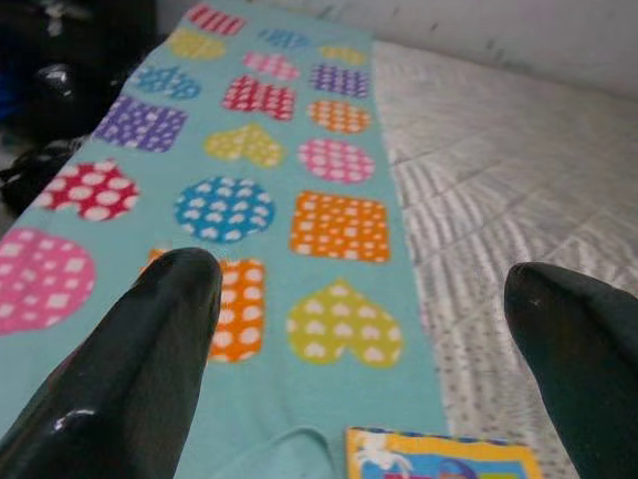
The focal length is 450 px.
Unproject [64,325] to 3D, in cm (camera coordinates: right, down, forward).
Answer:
(-24.3, 8.3, 43.5)

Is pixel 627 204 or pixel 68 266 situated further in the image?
pixel 627 204

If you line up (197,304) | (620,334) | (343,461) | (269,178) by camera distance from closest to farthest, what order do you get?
(620,334) → (197,304) → (343,461) → (269,178)

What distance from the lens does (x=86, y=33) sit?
3.396 ft

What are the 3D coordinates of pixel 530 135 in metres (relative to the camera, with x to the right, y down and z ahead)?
(0.492, -0.242, 1.022)

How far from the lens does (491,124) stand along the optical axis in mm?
1020

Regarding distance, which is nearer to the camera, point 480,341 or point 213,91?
point 480,341

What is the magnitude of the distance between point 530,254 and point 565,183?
30.1 centimetres

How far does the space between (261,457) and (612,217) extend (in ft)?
2.52

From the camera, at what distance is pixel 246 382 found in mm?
421

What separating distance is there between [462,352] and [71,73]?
1.10 meters

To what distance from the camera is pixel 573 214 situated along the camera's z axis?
2.579ft

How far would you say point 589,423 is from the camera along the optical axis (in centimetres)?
7.0

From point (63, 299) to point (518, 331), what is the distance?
471mm

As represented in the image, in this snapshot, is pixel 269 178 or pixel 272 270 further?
pixel 269 178

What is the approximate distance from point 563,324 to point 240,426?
0.36 m

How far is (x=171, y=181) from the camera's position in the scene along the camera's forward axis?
2.078 feet

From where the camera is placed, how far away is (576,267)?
66.5cm

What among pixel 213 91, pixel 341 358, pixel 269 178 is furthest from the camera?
pixel 213 91

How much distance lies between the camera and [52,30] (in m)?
1.02

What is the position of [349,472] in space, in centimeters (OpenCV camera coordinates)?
(2.6, 19.4, 36.5)

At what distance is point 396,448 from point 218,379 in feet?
0.57

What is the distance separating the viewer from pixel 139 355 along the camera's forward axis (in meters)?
0.06
